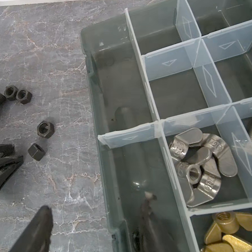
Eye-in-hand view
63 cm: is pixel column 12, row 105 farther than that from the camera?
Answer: Nope
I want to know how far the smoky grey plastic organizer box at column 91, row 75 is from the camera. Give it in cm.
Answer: About 22.7 cm
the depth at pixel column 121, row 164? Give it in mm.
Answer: About 236 mm
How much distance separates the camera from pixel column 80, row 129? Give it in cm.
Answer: About 25.8 cm
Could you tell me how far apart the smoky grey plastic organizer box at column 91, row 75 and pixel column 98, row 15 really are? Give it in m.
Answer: About 0.150 m
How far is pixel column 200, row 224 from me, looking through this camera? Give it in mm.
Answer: About 210 mm
